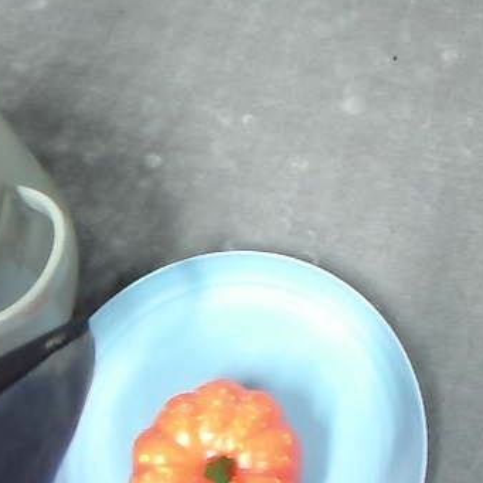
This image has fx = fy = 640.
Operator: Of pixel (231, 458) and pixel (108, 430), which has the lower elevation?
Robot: pixel (108, 430)
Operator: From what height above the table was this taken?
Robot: about 354 mm
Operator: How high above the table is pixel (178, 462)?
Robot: about 58 mm
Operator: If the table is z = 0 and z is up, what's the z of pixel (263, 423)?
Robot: about 56 mm
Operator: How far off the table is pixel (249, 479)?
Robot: about 55 mm
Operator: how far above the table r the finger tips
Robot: about 226 mm
